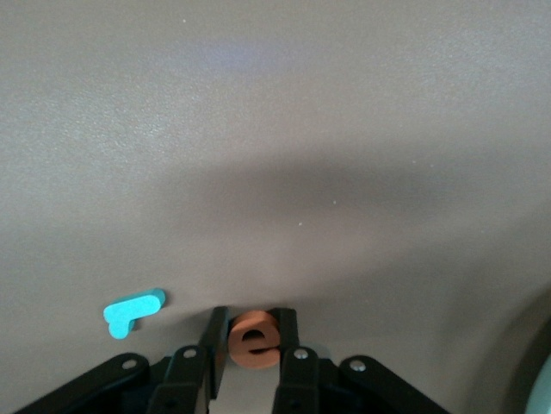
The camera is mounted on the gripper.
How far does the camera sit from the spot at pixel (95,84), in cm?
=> 13.8
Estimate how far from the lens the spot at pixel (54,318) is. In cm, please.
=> 15.3
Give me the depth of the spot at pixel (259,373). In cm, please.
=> 16.3
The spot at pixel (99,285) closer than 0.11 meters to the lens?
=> No
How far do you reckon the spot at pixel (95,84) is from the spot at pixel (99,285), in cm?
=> 8.8
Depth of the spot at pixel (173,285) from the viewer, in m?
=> 0.154
